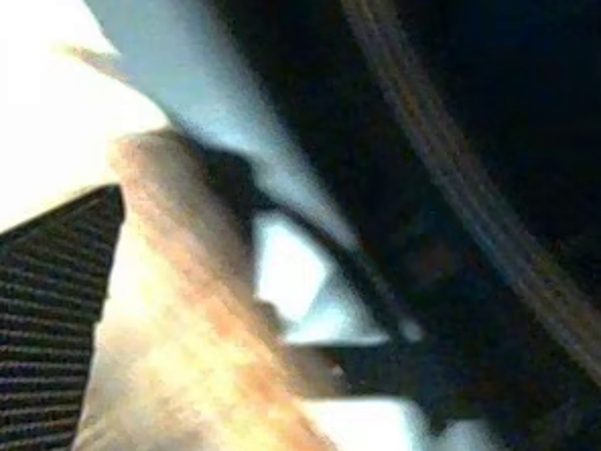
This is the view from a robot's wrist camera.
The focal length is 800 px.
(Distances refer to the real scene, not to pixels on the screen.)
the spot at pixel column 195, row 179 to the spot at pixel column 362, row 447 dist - 6.8 cm
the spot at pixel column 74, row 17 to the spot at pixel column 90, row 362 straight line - 9.7 cm
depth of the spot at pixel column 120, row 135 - 16.9 cm
